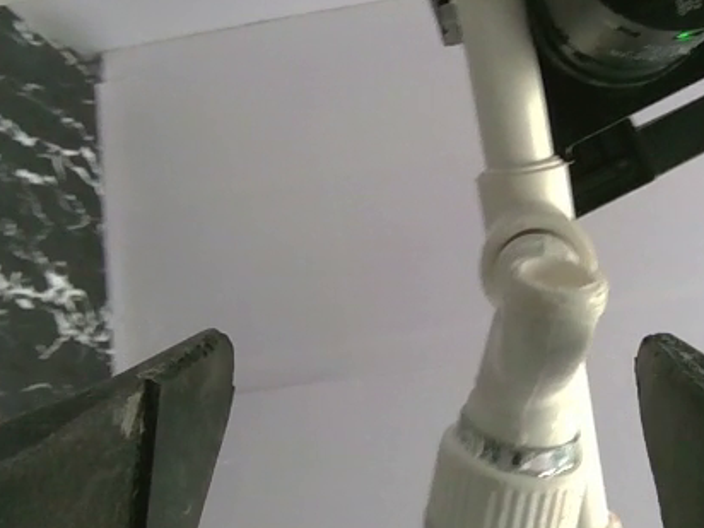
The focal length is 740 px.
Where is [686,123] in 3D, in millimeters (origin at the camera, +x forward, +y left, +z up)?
(290, -138, 58)

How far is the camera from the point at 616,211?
72.7cm

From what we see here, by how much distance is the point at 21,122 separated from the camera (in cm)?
68.1

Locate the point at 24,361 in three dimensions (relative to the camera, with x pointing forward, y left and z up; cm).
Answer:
(62.3, 25.0, -7.6)

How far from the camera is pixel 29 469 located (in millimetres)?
86

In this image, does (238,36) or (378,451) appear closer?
(378,451)

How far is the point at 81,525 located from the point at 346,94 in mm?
745

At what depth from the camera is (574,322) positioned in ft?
0.469

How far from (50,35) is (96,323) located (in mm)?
280

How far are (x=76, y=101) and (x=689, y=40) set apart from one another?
2.299ft

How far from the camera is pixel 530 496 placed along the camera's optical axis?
165 millimetres

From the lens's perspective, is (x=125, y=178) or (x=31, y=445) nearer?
(x=31, y=445)

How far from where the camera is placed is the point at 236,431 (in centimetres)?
75.0

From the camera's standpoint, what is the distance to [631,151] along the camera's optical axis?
287 mm

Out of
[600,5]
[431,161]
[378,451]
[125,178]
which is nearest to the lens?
[600,5]

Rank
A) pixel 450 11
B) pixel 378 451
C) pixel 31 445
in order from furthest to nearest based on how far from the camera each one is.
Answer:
pixel 378 451 → pixel 450 11 → pixel 31 445

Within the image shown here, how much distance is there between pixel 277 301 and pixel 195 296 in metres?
0.084

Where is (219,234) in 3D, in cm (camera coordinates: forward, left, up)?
(79.8, 13.3, 3.1)

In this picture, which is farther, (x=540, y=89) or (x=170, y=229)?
(x=170, y=229)

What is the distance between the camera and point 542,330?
14.5 centimetres

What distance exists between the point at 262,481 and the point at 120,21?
1.642 ft

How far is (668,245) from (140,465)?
694 mm

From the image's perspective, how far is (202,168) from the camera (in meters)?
0.818
